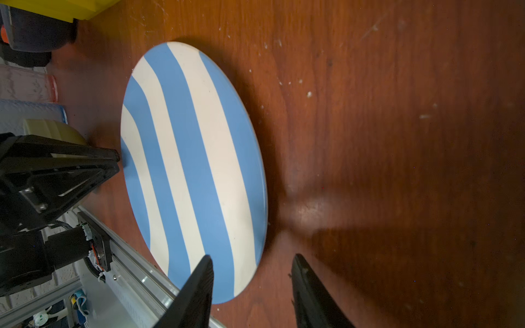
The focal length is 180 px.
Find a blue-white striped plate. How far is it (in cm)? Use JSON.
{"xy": [195, 181], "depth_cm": 14.9}
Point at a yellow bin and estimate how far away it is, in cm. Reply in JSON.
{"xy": [68, 12], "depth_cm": 23.1}
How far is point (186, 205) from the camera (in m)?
0.163
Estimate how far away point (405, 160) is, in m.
0.073
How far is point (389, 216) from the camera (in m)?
0.078
